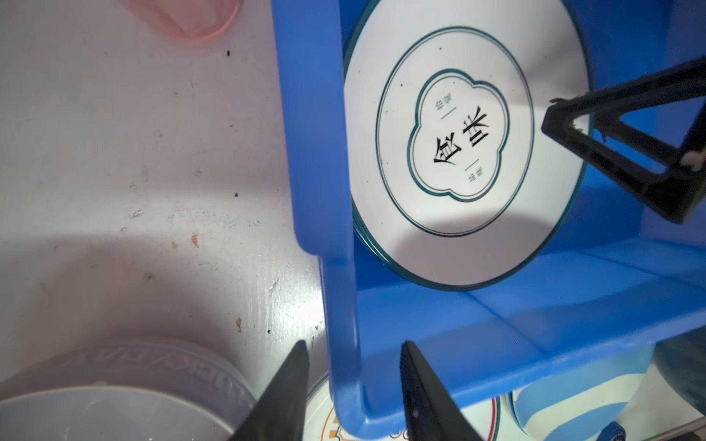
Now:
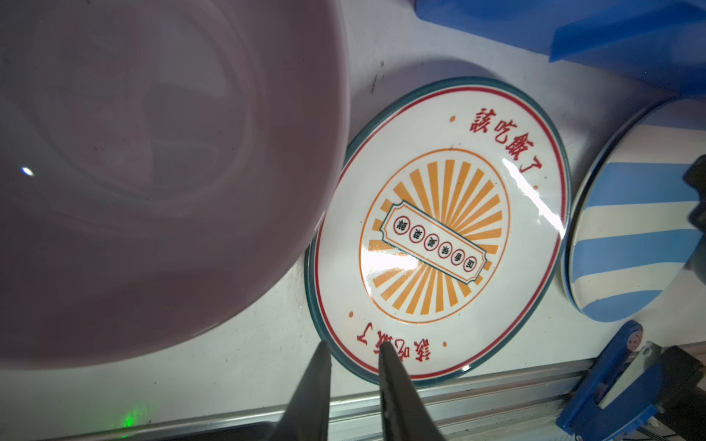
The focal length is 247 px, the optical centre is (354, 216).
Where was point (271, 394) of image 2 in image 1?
out of view
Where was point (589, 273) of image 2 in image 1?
[544, 406]
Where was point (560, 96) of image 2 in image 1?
hidden
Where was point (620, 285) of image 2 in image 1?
[582, 404]
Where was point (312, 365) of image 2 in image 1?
on the gripper
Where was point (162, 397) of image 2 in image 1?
out of view
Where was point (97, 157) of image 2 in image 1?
out of view
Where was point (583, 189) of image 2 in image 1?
hidden
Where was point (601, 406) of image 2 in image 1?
out of view
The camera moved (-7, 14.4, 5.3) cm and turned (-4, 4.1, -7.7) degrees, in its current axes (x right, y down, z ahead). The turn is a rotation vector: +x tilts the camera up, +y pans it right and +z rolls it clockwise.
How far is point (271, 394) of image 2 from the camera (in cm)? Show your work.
Match in image 1: out of view, so can't triangulate
Depth by eye ≈ 17.8 cm
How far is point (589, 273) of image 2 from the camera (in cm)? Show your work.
Match in image 1: (544, 406)
Lens distortion: small, but non-square pixels can throw off triangulation
Depth by eye ≈ 23.8 cm
